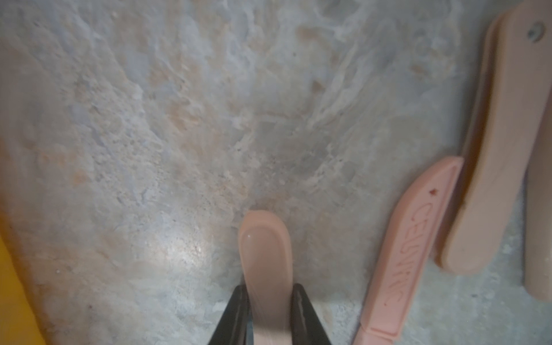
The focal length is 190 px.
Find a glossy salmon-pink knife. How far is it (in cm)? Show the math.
Pixel: (418, 212)
Edge pixels: (383, 242), (426, 258)
Size in pixels = sqrt((426 - 383)^2 + (258 - 242)^2) = 46 px
Real size ≈ 2.1 cm
Distance = focal length * real size / size in pixels = 190 * 2.1 / 46 = 8.7 cm
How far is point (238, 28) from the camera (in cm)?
7.2
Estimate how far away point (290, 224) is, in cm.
9.0
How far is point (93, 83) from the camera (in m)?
0.08
